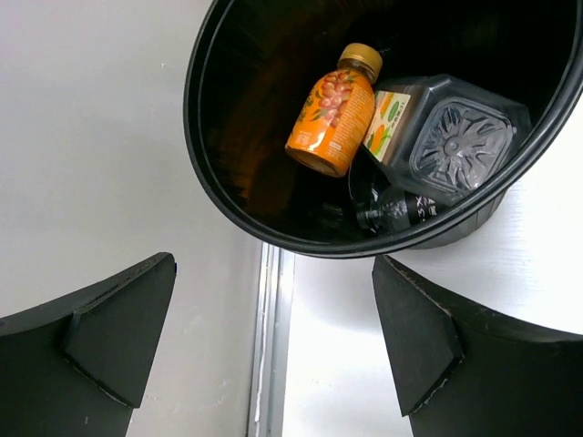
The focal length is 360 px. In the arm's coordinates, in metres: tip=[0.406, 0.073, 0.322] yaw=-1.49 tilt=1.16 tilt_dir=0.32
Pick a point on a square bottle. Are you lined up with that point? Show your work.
Square bottle: at (455, 137)
Spot straight below the gripper: (407, 286)
Error right in the image: about 0.071 m
Error up in the image: about 0.091 m
Image right, in the arm's axes = (cos(yaw), sin(yaw)) = (cos(-1.49), sin(-1.49)) = (0.081, -0.997)
Image up, in the arm's axes = (-sin(yaw), cos(yaw)) = (0.997, 0.081)
Move = error right * image right + error up * image up = 0.071 * (0.081, -0.997) + 0.091 * (0.997, 0.081) = (0.096, -0.063) m
Goal = tip + move = (0.406, 0.073) + (0.096, -0.063) = (0.502, 0.010) m
Length of the move = sqrt(0.096^2 + (-0.063)^2) = 0.115 m
Lined up (within 0.02 m)? 0.115 >= 0.02, so no
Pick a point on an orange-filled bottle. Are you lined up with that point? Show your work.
Orange-filled bottle: at (332, 114)
Spot straight below the gripper: (407, 286)
Error right in the image: about -0.024 m
Error up in the image: about 0.142 m
Image right, in the arm's axes = (cos(yaw), sin(yaw)) = (cos(-1.49), sin(-1.49)) = (0.081, -0.997)
Image up, in the arm's axes = (-sin(yaw), cos(yaw)) = (0.997, 0.081)
Move = error right * image right + error up * image up = -0.024 * (0.081, -0.997) + 0.142 * (0.997, 0.081) = (0.140, 0.035) m
Goal = tip + move = (0.406, 0.073) + (0.140, 0.035) = (0.546, 0.108) m
Length of the move = sqrt(0.140^2 + 0.035^2) = 0.144 m
Lined up (within 0.02 m)? 0.144 >= 0.02, so no
